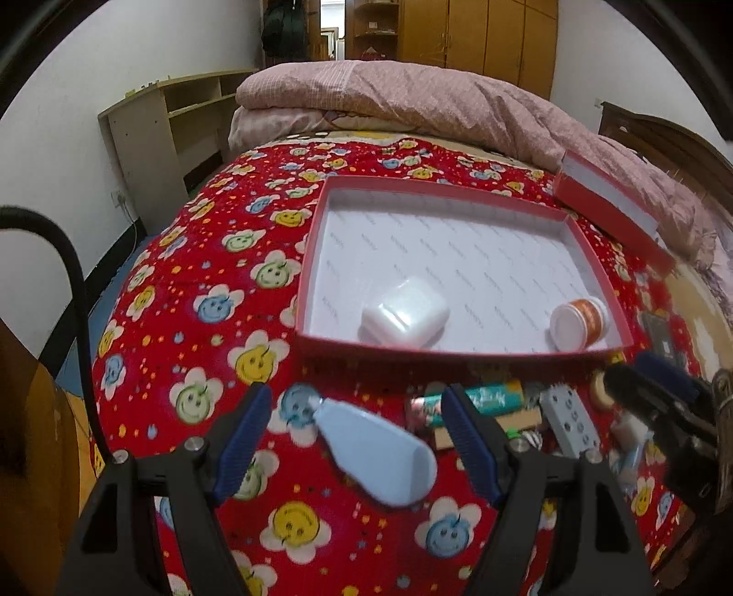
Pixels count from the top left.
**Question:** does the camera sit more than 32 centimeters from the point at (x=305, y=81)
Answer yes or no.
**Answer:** yes

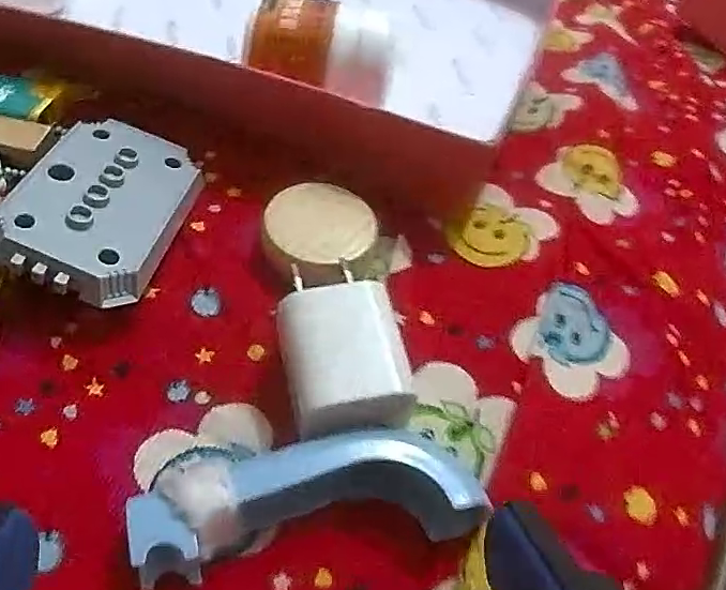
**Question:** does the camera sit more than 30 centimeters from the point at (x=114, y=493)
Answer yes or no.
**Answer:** no

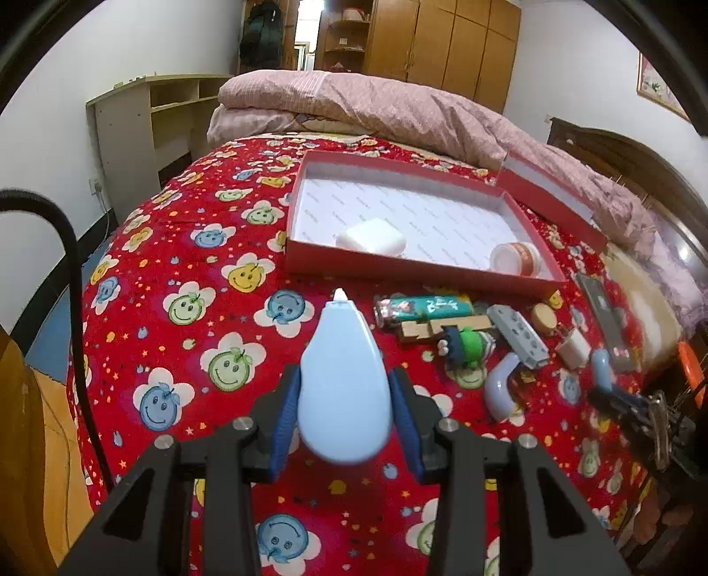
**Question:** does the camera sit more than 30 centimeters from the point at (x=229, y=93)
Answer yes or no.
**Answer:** yes

